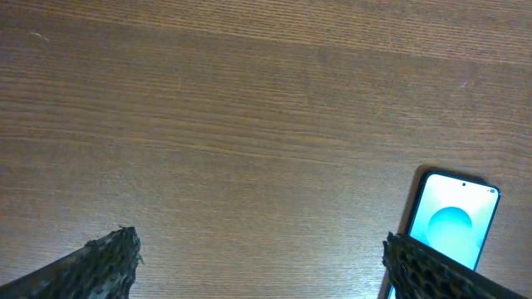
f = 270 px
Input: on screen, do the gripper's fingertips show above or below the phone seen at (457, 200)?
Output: Below
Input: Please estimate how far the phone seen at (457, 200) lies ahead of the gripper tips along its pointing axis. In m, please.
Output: About 0.138 m
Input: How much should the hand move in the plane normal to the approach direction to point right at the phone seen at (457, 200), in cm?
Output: 18.4 cm to the right, 8.4 cm down
